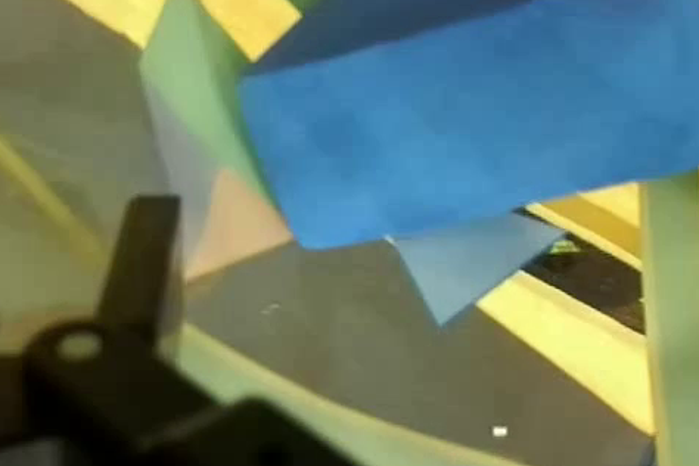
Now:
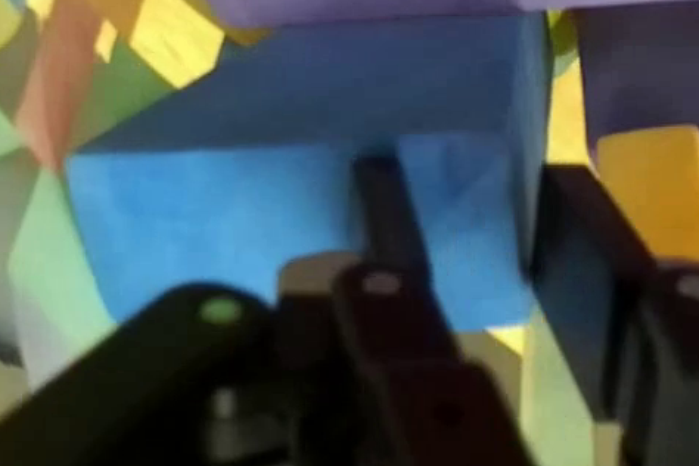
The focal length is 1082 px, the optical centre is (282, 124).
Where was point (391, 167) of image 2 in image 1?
moved
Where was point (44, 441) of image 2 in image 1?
on the gripper
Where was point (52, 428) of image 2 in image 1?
on the gripper
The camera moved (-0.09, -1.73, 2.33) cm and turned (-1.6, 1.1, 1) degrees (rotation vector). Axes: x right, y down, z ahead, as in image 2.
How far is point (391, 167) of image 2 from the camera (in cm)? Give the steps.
Match in image 1: it moved, so can't triangulate
Depth by eye ≈ 16.0 cm
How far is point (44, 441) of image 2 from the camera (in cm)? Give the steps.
Match in image 1: it moves with the camera, so can't triangulate
Depth by eye ≈ 9.7 cm
